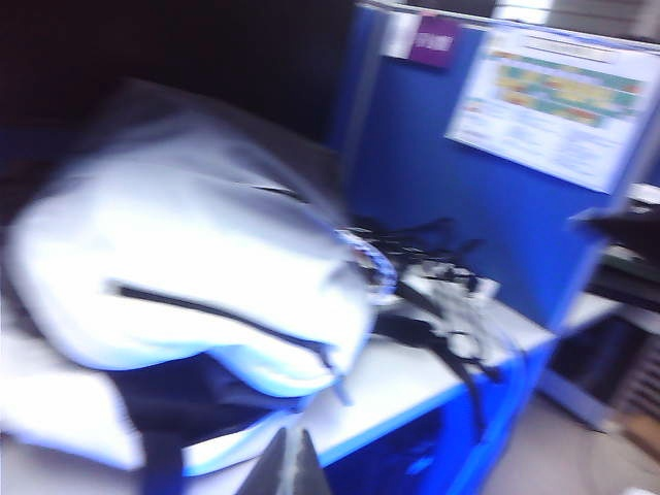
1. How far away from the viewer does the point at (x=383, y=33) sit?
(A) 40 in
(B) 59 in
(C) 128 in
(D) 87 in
(A)
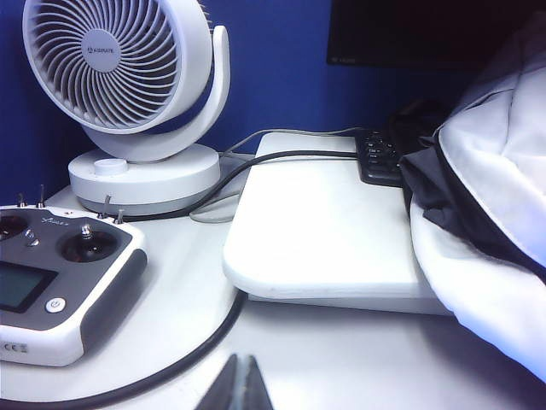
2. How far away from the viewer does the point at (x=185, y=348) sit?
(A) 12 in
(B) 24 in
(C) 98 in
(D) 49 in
(A)
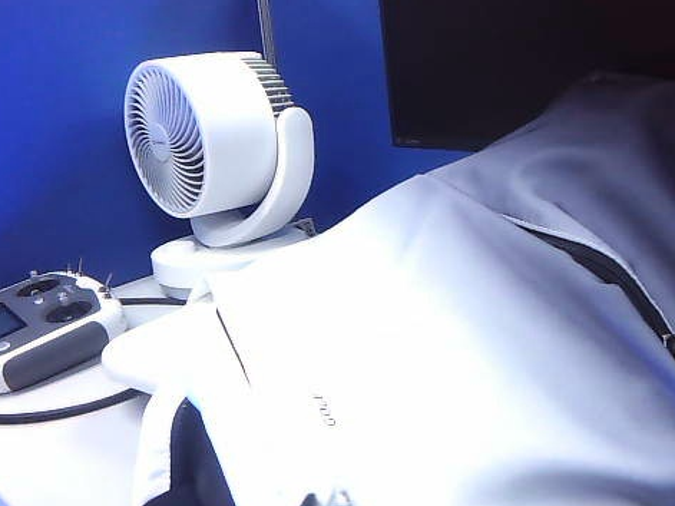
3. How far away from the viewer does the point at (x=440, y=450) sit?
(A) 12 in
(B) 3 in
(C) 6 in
(A)
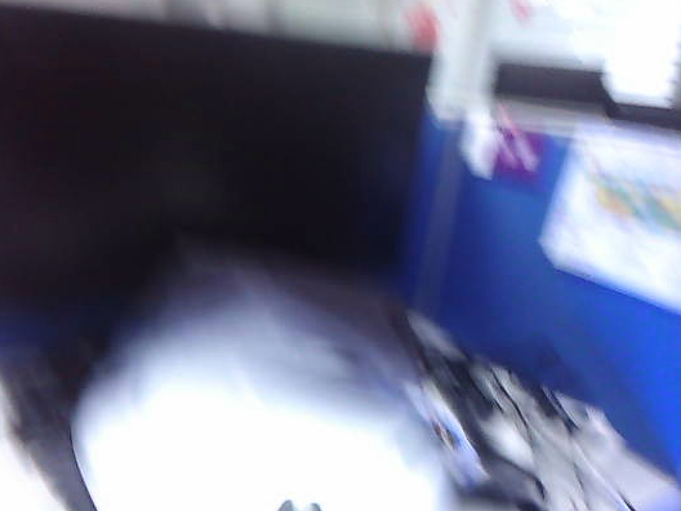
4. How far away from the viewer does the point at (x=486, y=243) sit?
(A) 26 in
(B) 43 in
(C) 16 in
(B)
